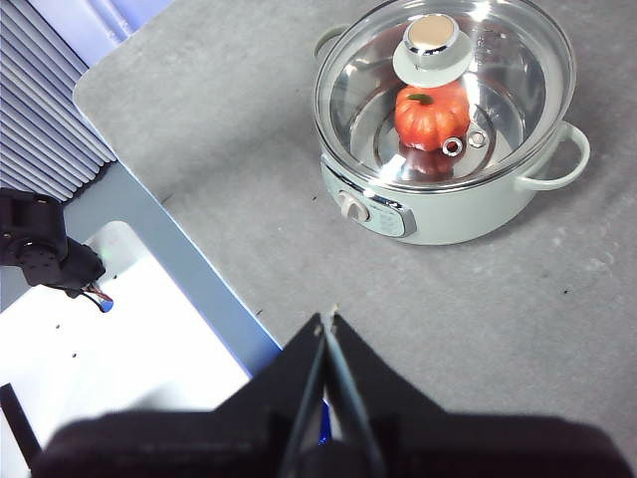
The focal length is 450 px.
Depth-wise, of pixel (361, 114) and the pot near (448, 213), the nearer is the pot near (448, 213).
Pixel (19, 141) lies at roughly 138.7 cm from the camera.
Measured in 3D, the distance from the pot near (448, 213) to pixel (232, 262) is 27.3 cm.
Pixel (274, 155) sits 60.8 cm from the camera.
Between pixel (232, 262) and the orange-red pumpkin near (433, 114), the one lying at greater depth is pixel (232, 262).
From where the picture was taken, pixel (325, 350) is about 11.1 cm away.
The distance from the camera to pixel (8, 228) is 43.5 cm.
